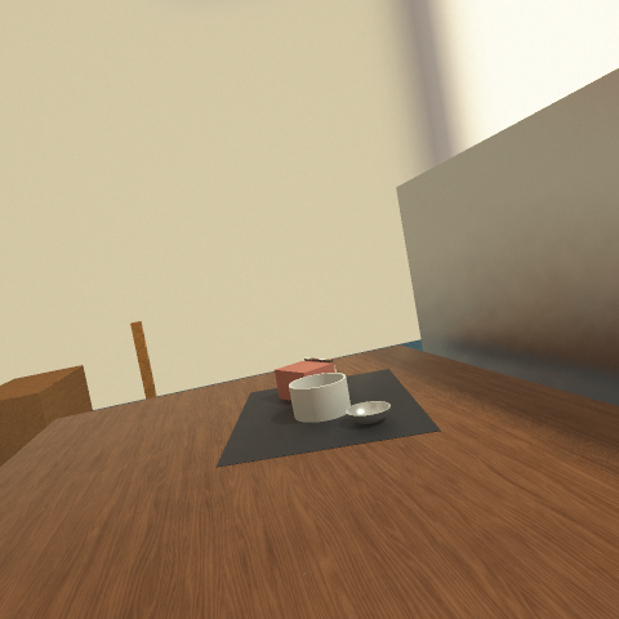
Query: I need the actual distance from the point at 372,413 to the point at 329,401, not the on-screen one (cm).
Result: roughly 8.8 cm
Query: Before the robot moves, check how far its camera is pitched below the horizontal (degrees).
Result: roughly 5°
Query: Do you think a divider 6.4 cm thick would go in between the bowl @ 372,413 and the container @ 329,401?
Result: no
